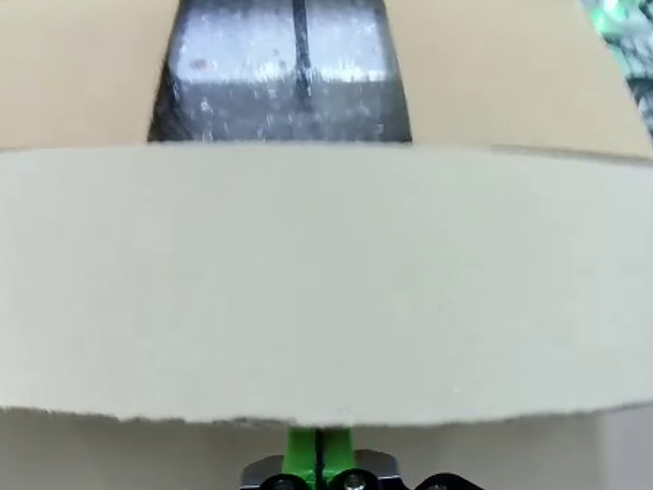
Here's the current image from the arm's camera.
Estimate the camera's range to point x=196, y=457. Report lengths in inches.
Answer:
9.5 inches
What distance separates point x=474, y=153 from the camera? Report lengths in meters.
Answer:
0.191 meters
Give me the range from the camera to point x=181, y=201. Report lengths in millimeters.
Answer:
158 millimeters
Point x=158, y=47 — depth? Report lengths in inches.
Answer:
8.8 inches
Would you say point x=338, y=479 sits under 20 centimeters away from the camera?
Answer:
yes
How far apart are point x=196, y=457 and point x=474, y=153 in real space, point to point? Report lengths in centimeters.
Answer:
18.9 centimeters
